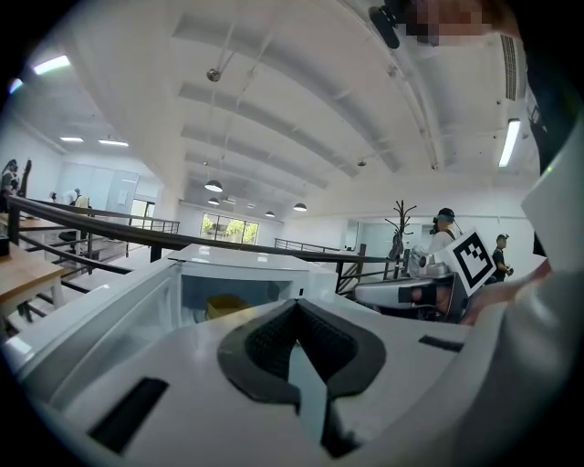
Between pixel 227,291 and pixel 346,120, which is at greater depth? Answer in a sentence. Of the two, pixel 227,291 and pixel 346,120, the farther is pixel 346,120.
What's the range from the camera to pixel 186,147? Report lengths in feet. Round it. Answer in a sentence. Pixel 186,147 appears at a camera distance of 11 feet.
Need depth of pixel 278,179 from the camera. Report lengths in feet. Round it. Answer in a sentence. Pixel 278,179 lies at roughly 17 feet from the camera.
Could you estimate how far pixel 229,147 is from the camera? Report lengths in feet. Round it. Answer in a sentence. Pixel 229,147 appears at a camera distance of 11 feet.
